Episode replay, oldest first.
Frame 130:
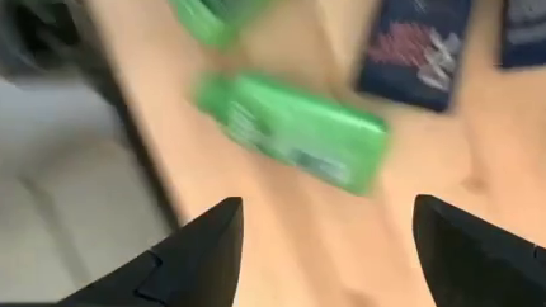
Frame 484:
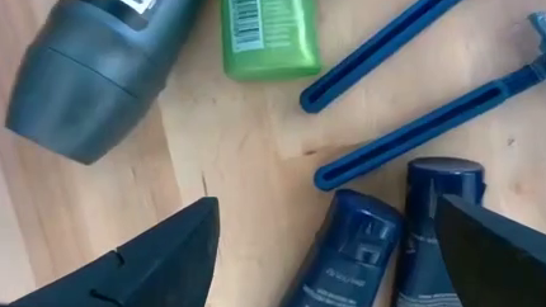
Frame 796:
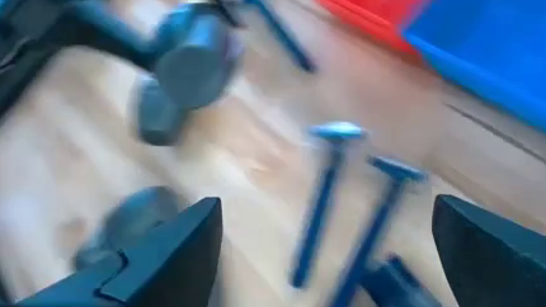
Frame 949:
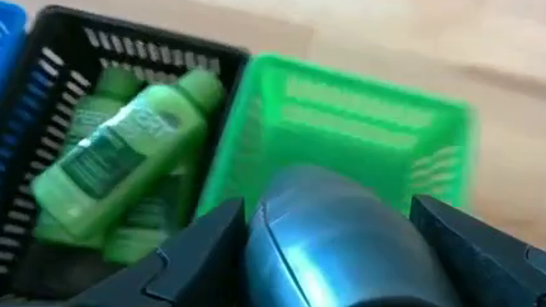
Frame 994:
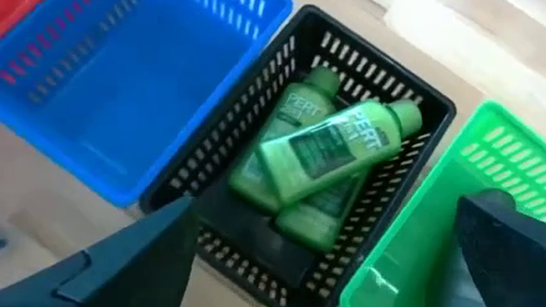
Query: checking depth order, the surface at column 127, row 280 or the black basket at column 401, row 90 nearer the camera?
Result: The surface at column 127, row 280.
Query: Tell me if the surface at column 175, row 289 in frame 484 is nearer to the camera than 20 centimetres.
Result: Yes.
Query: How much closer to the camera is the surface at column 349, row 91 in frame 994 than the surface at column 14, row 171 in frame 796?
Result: 18.2 centimetres.
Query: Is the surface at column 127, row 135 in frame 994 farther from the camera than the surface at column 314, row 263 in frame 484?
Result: Yes.
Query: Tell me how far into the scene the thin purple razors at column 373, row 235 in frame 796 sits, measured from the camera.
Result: 26.5 centimetres.
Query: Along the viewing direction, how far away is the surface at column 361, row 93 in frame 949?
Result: 21.2 centimetres.
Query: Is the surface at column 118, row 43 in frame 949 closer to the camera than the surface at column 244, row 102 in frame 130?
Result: No.
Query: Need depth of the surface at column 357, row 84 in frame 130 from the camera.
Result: 18.8 centimetres.
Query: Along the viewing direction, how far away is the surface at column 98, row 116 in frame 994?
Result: 27.5 centimetres.
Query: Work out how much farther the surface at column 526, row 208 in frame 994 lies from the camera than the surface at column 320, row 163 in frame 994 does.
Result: 5.4 centimetres.
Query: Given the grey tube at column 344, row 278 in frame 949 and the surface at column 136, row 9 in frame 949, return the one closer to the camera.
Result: The grey tube at column 344, row 278 in frame 949.
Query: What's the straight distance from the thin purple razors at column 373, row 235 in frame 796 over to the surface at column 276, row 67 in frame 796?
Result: 16.6 centimetres.
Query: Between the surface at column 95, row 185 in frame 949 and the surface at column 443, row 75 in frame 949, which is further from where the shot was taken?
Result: The surface at column 443, row 75 in frame 949.
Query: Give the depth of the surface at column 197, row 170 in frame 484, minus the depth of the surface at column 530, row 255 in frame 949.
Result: 11.3 centimetres.
